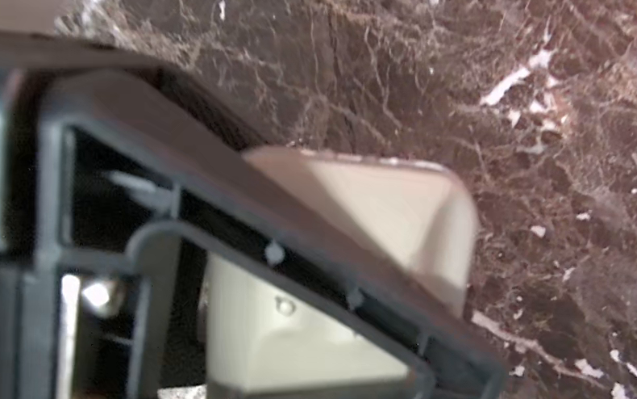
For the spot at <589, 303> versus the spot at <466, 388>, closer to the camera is the spot at <466, 388>.
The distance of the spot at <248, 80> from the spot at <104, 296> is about 22.7 cm.
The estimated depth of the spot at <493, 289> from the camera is 24.0 cm.
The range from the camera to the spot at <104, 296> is 7.3 cm.
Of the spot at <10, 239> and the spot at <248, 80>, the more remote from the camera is the spot at <248, 80>.
